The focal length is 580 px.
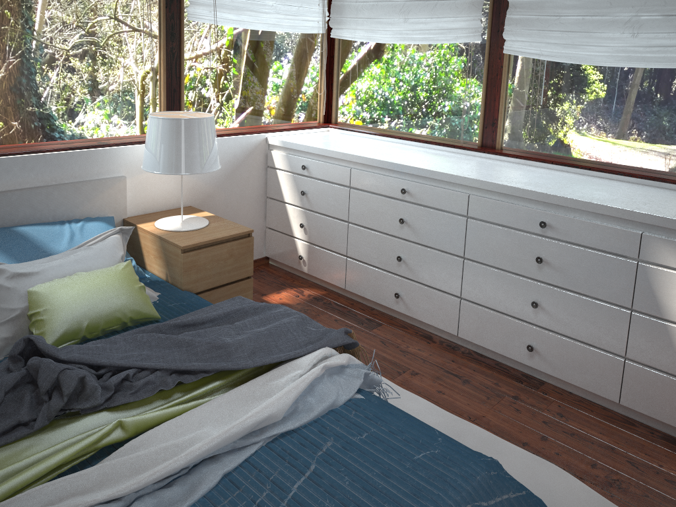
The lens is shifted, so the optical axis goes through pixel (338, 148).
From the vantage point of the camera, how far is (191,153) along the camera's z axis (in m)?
2.86

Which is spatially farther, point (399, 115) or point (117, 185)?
point (399, 115)

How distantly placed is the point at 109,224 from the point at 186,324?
1.05 metres

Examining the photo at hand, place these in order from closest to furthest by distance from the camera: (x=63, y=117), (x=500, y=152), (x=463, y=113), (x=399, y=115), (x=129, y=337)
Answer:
(x=129, y=337) → (x=63, y=117) → (x=500, y=152) → (x=463, y=113) → (x=399, y=115)

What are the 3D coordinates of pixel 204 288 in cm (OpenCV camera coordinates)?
(-66, 69, 285)

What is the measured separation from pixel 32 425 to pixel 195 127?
154 cm

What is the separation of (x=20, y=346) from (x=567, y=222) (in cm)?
211

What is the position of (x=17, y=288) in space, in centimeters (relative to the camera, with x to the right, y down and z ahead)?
(-123, 54, 222)

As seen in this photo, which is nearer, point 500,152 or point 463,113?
point 500,152

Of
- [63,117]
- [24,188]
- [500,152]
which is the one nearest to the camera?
[24,188]

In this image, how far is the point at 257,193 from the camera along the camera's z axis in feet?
12.6

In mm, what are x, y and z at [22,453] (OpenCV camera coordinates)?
(-834, 805, 1521)

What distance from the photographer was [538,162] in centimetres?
318

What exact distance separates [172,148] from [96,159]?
489 millimetres

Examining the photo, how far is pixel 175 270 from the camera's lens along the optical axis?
9.17 feet

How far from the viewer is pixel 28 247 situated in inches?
102

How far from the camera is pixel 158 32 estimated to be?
10.9ft

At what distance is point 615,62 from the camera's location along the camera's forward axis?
9.45ft

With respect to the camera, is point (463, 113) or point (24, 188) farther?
point (463, 113)

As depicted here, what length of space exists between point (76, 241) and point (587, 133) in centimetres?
266

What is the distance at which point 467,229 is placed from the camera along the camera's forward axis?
283 centimetres

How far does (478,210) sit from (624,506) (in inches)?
49.9

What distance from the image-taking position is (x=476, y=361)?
2.80 meters
